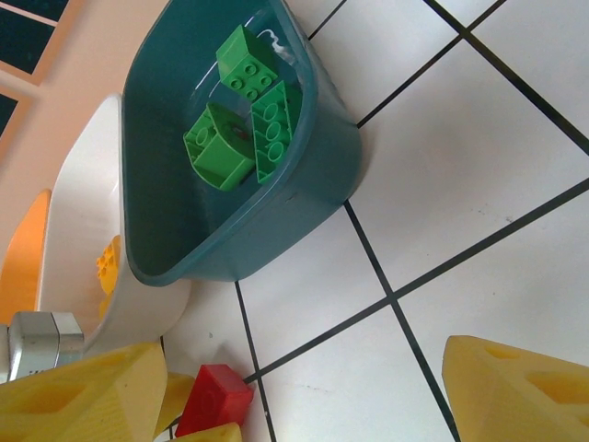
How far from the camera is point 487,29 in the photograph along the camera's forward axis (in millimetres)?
178

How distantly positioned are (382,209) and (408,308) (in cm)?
5.3

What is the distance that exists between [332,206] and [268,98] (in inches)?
3.74

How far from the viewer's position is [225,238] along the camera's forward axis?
173 mm

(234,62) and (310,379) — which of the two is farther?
(234,62)

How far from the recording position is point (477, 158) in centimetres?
16.6

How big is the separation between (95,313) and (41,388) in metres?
0.33

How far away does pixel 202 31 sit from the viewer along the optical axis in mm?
318

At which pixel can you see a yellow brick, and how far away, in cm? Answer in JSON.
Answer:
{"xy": [109, 261], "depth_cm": 35.2}

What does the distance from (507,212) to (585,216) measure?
2.6cm

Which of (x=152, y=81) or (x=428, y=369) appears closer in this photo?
(x=428, y=369)

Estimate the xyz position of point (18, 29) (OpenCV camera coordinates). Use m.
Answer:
(-0.292, -0.207, 0.383)

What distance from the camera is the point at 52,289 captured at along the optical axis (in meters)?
0.34

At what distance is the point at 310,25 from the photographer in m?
0.27

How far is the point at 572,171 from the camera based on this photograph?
0.14 metres

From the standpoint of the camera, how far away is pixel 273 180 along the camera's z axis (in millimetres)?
156

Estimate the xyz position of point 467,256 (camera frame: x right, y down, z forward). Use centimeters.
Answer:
(7.6, 1.4, 15.8)

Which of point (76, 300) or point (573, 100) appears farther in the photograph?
point (76, 300)
